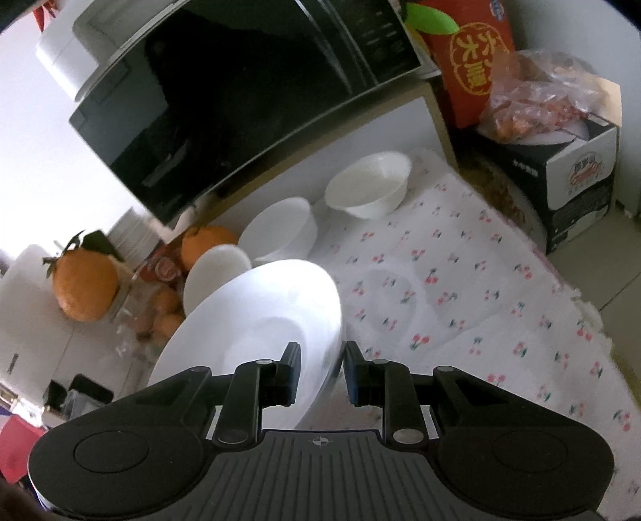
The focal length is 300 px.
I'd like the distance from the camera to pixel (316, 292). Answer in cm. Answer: Maybe 17.1 cm.
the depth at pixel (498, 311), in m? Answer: 0.212 m.
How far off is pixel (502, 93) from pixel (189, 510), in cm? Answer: My estimate is 63.5 cm.
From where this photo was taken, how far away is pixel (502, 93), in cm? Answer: Pixel (502, 93) sits about 39.9 cm away.
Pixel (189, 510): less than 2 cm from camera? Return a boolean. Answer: false
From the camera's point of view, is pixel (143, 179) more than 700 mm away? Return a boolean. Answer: false
